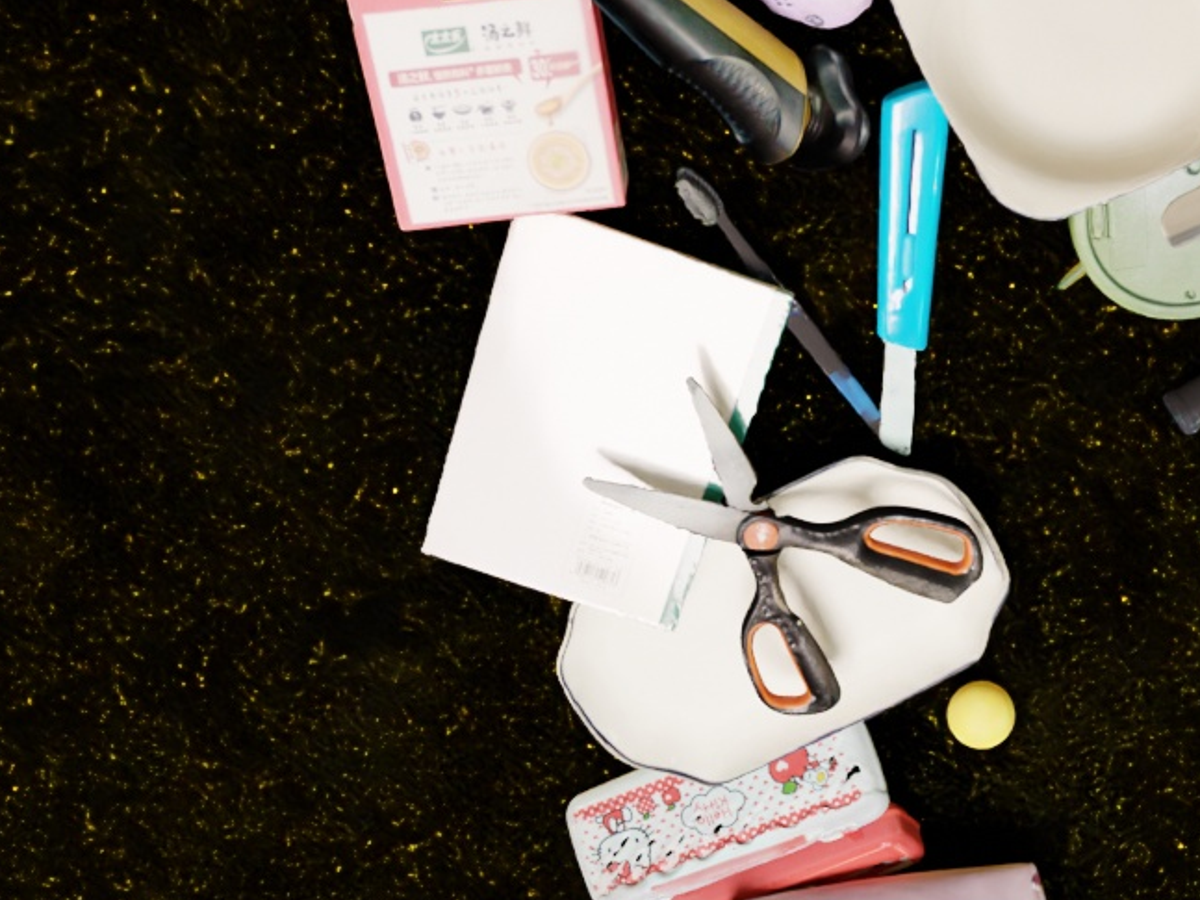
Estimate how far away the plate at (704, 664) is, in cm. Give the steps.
Edge pixels: (584, 725), (988, 522)
Real size across the view: about 26.3 cm
Size in pixels = sqrt((988 - 584)^2 + (725 - 522)^2) = 452 px
Focal length: about 1700 px
Depth = focal length * real size / size in pixels = 1700 * 26.3 / 452 = 98.9 cm
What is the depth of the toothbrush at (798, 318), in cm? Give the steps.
Edge pixels: (678, 169), (876, 432)
Real size across the view: about 17.4 cm
Size in pixels = sqrt((876 - 678)^2 + (432 - 169)^2) = 329 px
Depth = focal length * real size / size in pixels = 1700 * 17.4 / 329 = 89.9 cm
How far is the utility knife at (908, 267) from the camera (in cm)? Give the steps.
Edge pixels: (915, 84), (908, 454)
Real size across the view: about 19.4 cm
Size in pixels = sqrt((915 - 908)^2 + (454 - 84)^2) = 370 px
Depth = focal length * real size / size in pixels = 1700 * 19.4 / 370 = 89.1 cm
